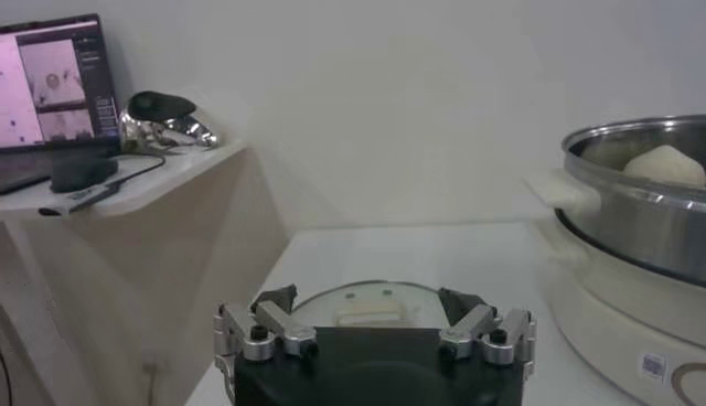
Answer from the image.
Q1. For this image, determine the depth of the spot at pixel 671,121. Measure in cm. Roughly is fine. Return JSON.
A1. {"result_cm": 42}

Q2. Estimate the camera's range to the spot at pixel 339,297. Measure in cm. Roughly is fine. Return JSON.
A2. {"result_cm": 54}

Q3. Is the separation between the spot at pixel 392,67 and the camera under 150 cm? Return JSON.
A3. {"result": true}

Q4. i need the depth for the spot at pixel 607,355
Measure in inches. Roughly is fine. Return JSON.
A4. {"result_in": 14}

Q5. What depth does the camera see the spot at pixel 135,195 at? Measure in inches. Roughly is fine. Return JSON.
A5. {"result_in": 18}

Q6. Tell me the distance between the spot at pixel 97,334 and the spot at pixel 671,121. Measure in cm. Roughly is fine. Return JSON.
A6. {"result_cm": 135}

